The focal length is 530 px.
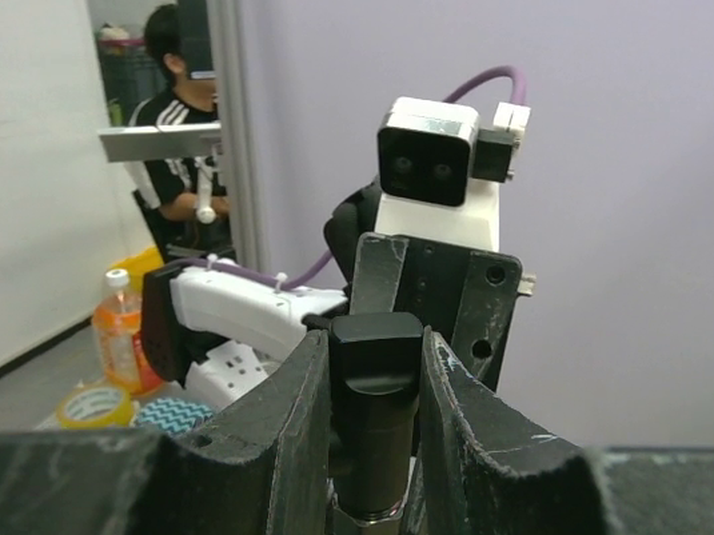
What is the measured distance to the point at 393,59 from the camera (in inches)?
23.84

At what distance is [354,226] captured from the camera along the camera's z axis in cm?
31.8

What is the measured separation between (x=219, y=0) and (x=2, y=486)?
69.6 centimetres

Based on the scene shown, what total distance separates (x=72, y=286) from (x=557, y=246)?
2453 mm

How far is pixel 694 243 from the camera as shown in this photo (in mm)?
567

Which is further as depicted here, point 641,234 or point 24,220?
point 24,220

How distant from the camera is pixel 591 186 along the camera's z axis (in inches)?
22.95

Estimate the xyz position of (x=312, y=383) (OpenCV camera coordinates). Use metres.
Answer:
(-0.008, 0.023, 0.102)

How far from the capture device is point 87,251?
2.554 meters

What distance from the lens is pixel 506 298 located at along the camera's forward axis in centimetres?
21.3

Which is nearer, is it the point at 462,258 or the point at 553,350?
the point at 462,258

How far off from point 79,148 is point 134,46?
0.644 m

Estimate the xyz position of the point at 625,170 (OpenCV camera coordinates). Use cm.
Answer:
(29.5, -10.7, 56.4)

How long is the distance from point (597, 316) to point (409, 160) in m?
0.500

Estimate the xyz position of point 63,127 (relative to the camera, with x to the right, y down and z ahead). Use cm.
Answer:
(-129.1, -61.6, 236.8)

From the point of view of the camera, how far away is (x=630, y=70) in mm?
528

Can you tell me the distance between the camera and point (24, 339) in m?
2.303

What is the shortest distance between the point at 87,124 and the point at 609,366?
2.537m

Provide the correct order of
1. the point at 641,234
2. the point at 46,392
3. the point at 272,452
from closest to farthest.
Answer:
the point at 272,452 < the point at 641,234 < the point at 46,392

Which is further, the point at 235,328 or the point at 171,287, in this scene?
the point at 171,287

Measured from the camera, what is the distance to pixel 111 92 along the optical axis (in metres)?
2.648

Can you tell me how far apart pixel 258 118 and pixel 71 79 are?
213.2cm

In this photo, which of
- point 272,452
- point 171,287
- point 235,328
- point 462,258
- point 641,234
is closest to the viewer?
point 272,452
